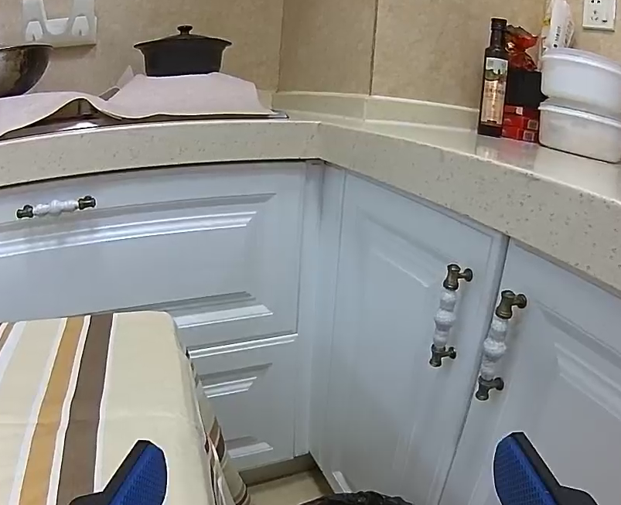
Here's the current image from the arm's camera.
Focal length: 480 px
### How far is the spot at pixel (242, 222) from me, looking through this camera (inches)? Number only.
29.4

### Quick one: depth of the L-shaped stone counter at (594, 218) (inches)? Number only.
11.8

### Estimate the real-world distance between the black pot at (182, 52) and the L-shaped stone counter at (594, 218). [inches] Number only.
31.1

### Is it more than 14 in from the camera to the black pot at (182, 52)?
Yep

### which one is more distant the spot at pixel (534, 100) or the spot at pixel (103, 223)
spot at pixel (534, 100)

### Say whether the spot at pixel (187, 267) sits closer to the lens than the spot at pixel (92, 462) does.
Nope

